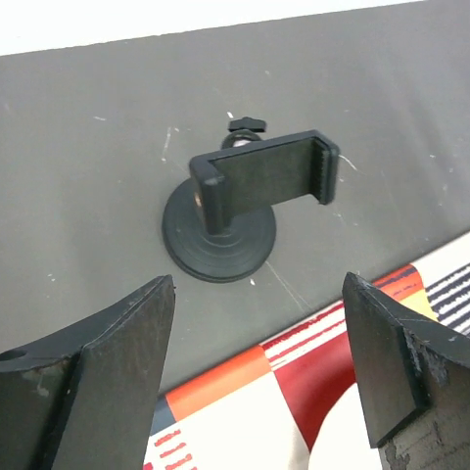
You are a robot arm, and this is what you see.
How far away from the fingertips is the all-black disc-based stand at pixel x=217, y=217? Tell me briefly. roughly 1.9 inches
